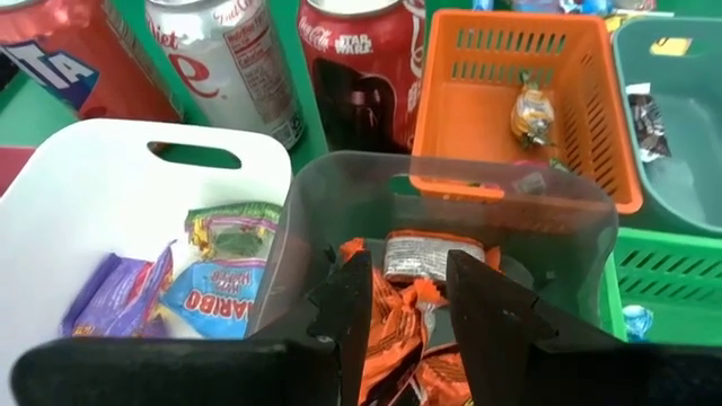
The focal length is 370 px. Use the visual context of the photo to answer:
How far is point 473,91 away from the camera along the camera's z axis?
0.288 metres

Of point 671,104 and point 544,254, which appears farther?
point 671,104

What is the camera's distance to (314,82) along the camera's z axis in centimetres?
20.1

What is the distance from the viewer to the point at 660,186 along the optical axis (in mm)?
237

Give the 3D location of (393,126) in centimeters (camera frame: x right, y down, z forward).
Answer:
(1.7, -4.7, 21.6)

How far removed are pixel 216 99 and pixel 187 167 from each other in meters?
0.043

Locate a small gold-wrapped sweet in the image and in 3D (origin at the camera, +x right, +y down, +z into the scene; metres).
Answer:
(531,113), at (0.113, -0.063, 0.244)

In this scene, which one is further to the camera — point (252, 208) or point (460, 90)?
point (460, 90)

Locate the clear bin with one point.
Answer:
(452, 203)

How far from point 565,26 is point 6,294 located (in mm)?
359

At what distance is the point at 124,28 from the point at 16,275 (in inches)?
6.05

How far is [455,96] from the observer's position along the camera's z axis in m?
0.288

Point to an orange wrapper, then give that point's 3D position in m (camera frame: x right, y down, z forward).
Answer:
(394, 327), at (0.014, 0.055, 0.166)

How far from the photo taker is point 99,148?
0.657 feet

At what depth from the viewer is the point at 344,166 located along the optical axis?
0.172 meters

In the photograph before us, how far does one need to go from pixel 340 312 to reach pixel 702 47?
310mm

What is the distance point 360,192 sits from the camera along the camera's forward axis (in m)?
0.188

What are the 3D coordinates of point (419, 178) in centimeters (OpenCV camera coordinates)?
(2.7, -1.4, 18.1)

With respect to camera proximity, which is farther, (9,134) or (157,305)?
(9,134)

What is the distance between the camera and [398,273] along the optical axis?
194 millimetres
